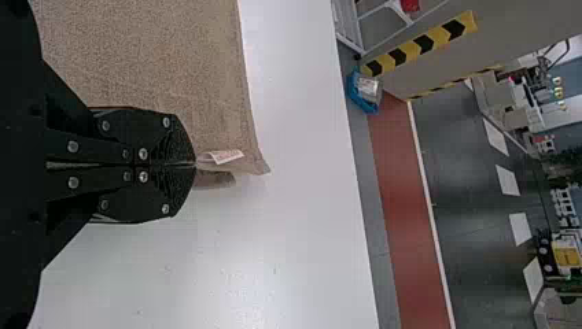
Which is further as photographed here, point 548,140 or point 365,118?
point 548,140

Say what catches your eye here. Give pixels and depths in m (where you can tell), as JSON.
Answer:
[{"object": "tag", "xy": [225, 156]}, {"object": "towel", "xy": [165, 62], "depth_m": 0.232}]

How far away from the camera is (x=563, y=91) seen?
1076.9 cm

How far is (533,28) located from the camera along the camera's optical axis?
1.897m

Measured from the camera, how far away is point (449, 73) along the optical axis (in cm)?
237.0

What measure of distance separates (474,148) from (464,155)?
2.218ft

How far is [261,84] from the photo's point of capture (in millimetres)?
323

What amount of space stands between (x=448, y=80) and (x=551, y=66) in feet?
37.464

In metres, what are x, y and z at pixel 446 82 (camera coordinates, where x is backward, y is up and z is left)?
(-2.530, 0.687, -1.291)

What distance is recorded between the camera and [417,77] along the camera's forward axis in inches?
94.04

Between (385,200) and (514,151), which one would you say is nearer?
(385,200)

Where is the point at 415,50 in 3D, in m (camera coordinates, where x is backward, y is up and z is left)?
(-2.045, 0.783, -0.826)

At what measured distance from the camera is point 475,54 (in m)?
2.118

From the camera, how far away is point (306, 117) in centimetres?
36.5

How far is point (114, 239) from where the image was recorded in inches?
7.36

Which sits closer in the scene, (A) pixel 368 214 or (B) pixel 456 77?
(A) pixel 368 214

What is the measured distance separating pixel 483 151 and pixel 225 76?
5905 millimetres

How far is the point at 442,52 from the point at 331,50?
6.482 ft
